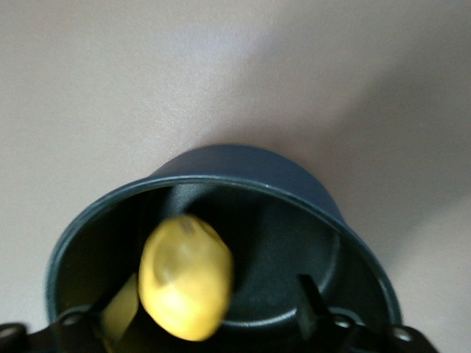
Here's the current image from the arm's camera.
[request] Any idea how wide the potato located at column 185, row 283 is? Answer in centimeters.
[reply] 5.5
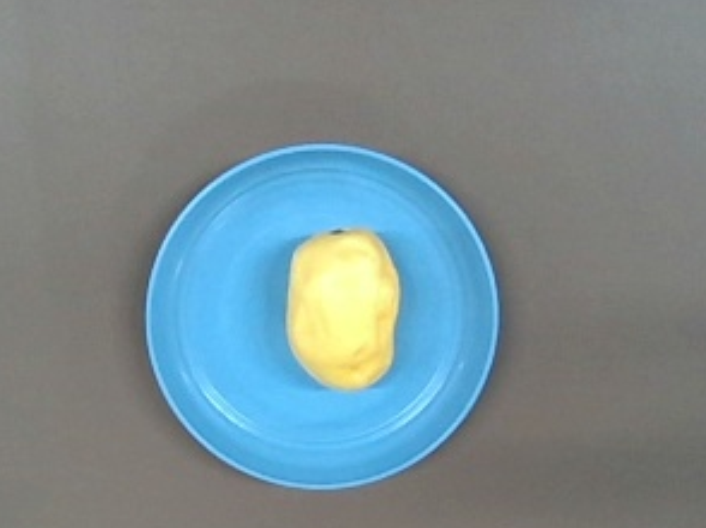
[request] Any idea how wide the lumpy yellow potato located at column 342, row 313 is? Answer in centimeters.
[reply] 6.0
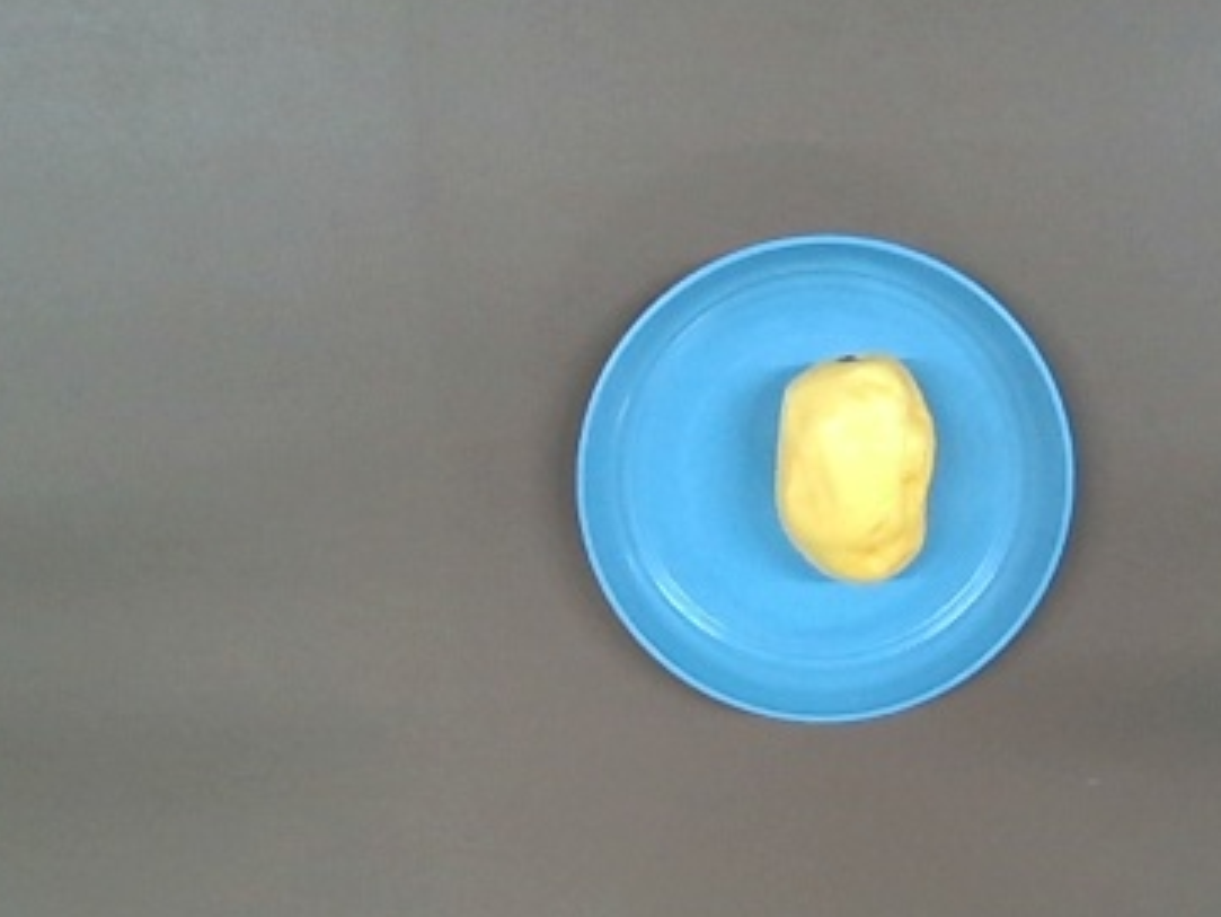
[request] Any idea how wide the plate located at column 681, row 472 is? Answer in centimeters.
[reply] 20.0
